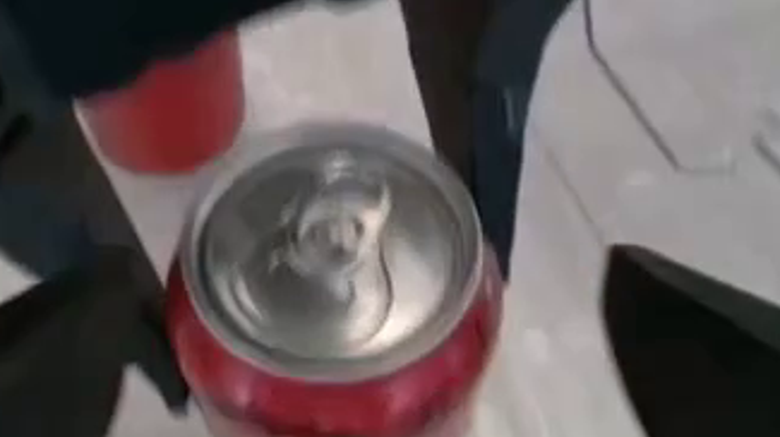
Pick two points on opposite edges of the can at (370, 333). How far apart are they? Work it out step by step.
Physical size ≈ 6.0 cm
Edge pixels: (196, 400), (501, 283)
Size in the image = sqrt((501 - 196)^2 + (400 - 283)^2) = 327 px
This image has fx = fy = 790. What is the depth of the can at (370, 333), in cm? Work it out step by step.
Depth = focal length * physical size / size in the image = 790 * 6.0 / 327 = 14.5 cm
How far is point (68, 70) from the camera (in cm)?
9.1
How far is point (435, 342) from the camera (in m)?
0.13
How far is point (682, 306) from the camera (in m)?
0.09
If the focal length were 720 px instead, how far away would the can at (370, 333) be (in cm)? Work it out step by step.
Depth = focal length * physical size / size in the image = 720 * 6.0 / 327 = 13.2 cm
